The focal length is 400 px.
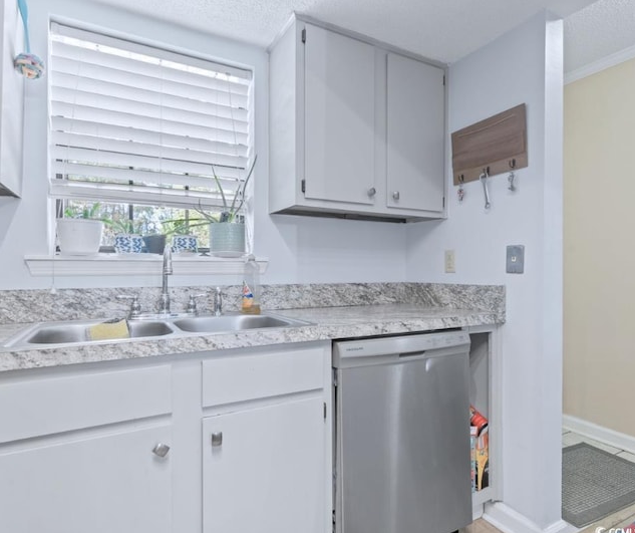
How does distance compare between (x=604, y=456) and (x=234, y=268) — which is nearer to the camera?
(x=234, y=268)

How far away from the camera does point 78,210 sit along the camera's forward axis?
1820mm

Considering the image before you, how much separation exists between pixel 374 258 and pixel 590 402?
1.77 meters

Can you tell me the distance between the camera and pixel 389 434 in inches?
57.9

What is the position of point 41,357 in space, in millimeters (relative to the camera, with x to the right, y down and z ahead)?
(-717, 237, 1035)

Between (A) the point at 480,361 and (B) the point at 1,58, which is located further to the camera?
(A) the point at 480,361

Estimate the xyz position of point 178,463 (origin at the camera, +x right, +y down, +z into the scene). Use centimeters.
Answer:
(-42, 59, 120)

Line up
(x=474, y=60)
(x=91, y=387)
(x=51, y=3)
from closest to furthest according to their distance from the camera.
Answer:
(x=91, y=387), (x=51, y=3), (x=474, y=60)

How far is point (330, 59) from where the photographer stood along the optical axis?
1.85 metres

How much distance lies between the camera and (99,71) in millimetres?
1770

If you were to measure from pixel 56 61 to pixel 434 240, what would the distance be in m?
1.99

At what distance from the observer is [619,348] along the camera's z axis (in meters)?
2.47

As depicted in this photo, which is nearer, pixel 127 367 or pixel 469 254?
pixel 127 367

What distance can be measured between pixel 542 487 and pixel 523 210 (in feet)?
3.83

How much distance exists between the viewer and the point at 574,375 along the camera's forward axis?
2745mm

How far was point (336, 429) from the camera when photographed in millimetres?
1434

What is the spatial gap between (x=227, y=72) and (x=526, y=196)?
156 centimetres

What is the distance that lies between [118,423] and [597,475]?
2403 millimetres

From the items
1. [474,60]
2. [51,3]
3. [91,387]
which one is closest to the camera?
[91,387]

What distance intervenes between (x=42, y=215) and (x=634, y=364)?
3238 mm

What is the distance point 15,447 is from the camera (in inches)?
40.1

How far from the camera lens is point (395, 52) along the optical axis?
2.03 m

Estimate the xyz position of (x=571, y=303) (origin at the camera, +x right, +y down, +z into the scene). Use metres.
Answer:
(1.78, 0.26, 2.77)
